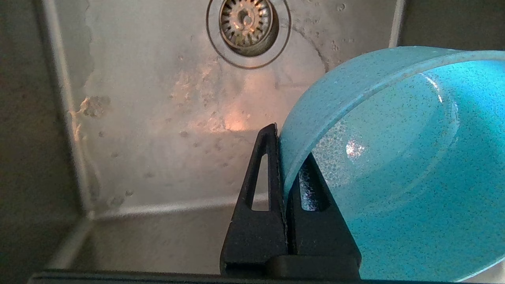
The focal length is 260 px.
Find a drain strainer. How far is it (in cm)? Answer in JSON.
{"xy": [247, 23], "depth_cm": 35.1}
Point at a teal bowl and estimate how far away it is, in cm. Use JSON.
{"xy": [397, 120], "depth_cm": 14.7}
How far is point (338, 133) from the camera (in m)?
0.150
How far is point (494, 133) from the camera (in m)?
0.127
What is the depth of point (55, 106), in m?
0.279
